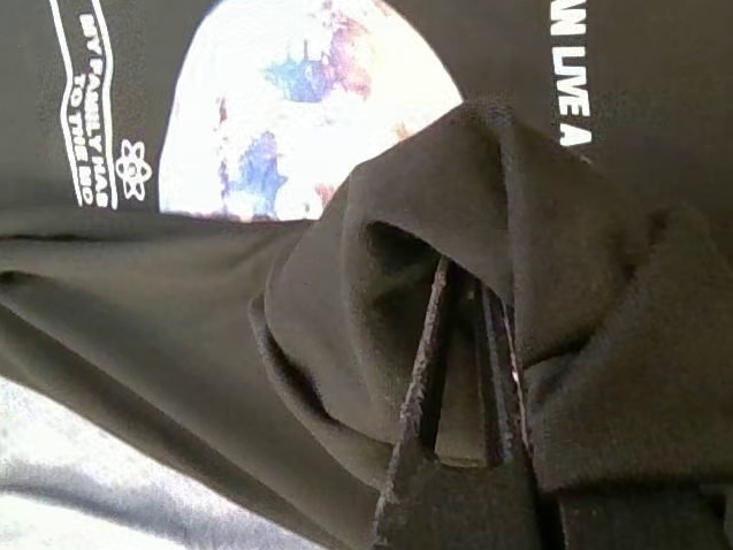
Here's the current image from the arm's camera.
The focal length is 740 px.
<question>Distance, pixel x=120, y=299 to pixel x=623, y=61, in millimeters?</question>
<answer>The distance is about 197 mm.</answer>
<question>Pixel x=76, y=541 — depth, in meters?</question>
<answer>I'd estimate 0.372 m.</answer>
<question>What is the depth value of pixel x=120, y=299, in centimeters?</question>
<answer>Pixel x=120, y=299 sits about 27.8 cm away.</answer>
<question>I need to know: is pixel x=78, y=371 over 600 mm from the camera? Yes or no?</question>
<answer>No</answer>
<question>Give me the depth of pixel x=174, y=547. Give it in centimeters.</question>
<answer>That's 32.0 cm.</answer>
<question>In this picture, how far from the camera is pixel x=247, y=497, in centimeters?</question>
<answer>Approximately 26.8 cm.</answer>
